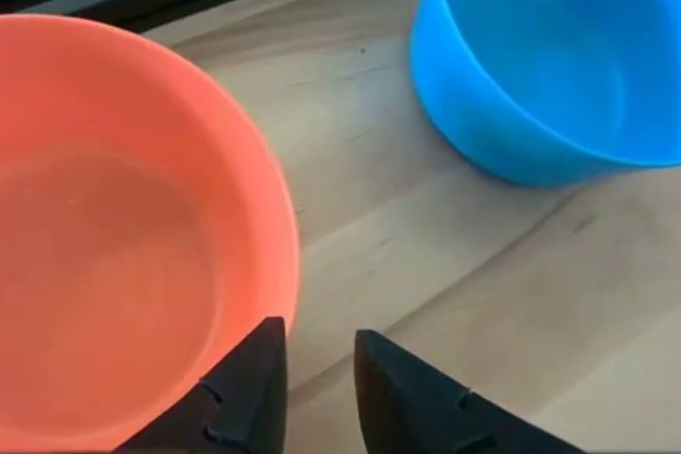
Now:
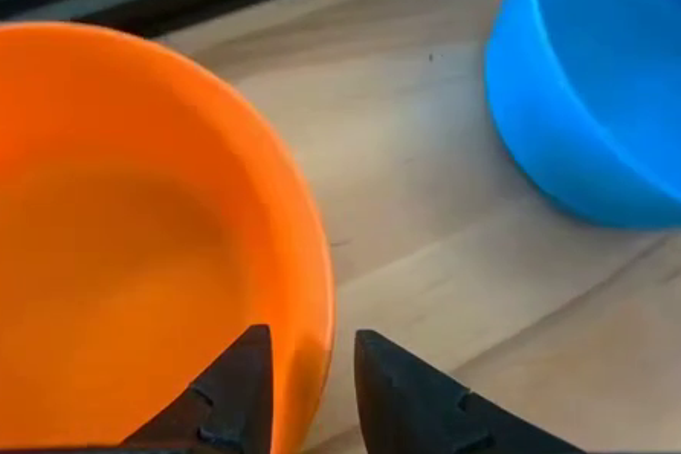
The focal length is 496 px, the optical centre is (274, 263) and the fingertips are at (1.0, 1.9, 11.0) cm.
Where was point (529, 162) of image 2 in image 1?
[454, 134]
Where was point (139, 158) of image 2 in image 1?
[116, 142]
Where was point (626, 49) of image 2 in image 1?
[527, 38]
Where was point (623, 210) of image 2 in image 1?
[537, 169]
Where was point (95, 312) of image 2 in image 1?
[78, 288]
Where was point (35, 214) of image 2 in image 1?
[21, 199]
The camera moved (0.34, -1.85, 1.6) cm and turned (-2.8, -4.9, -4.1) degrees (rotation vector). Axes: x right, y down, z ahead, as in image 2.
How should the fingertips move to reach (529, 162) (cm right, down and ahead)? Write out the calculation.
Match in image 1: (454, 134)
Lens distortion: small
With the camera's turn undone = (454, 134) rotated by (2.8, 4.9, 4.1) degrees = (517, 118)
Parallax in y = 118 - 162 = -44 px
Pixels from centre = 118 - 263 = -145 px
Depth = (focal length * move down - pixels from centre * move ahead) / parallax = (496 * (-1.85) - (-145) * 1.6) / (-44) = (-917.6 - (-232)) / (-44) = -685.6 / (-44) = 15.6 cm
Right of the camera = (x - centre x) * depth / focal length = (529 - 274) * 15.6 / 496 = 8.0 cm
Down from the camera = (y - centre y) * depth / focal length = (162 - 263) * 15.6 / 496 = -3.2 cm
From the fingertips = (right, down, depth) - fingertips = (8.0, -3.2, 15.6) - (1.0, 1.9, 11.0) = (7.0, -5.1, 4.6) cm
Would closing now pinch that exact spot? no
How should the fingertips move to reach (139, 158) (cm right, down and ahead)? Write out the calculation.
Match in image 1: (116, 142)
Lens distortion: small
With the camera's turn undone = (116, 142) rotated by (2.8, 4.9, 4.1) degrees = (170, 110)
Parallax in y = 110 - 158 = -48 px
Pixels from centre = 110 - 263 = -153 px
Depth = (focal length * move down - pixels from centre * move ahead) / parallax = (496 * (-1.85) - (-153) * 1.6) / (-48) = (-917.6 - (-244.8)) / (-48) = -672.8 / (-48) = 14.0 cm
Right of the camera = (x - centre x) * depth / focal length = (139 - 274) * 14.0 / 496 = -3.8 cm
Down from the camera = (y - centre y) * depth / focal length = (158 - 263) * 14.0 / 496 = -3.0 cm
From the fingertips = (right, down, depth) - fingertips = (-3.8, -3.0, 14.0) - (1.0, 1.9, 11.0) = (-4.8, -4.9, 3.0) cm
Would closing now pinch that exact spot? no
